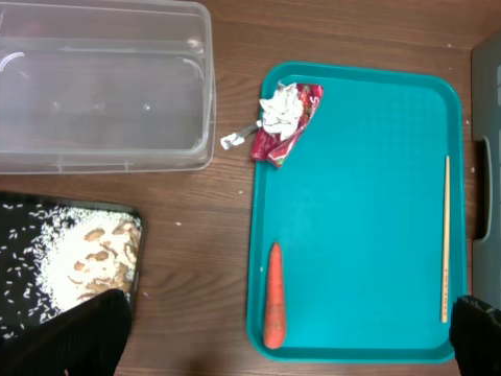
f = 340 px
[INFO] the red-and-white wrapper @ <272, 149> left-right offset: 0.025 m left
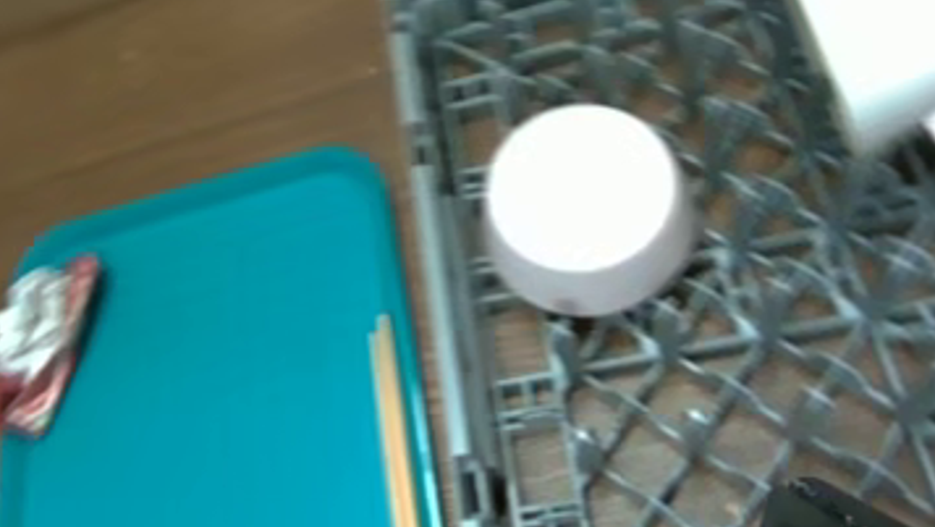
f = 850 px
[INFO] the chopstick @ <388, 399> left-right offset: 0.014 m right
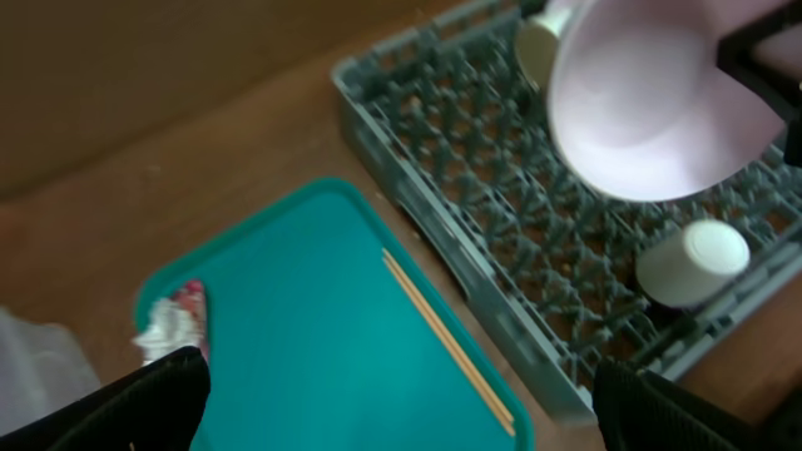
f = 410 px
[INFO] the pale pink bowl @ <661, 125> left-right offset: 0.182 m right
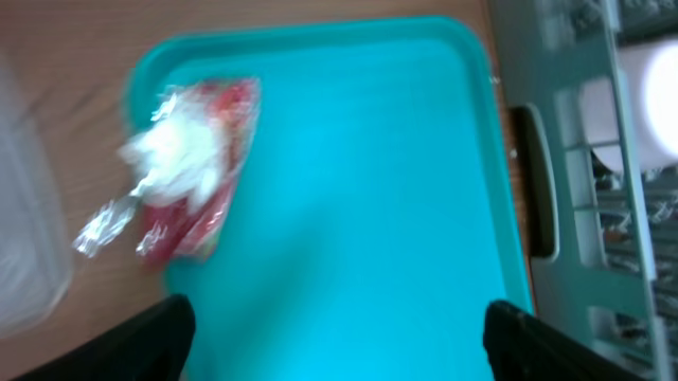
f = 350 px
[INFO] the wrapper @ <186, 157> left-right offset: 0.102 m left
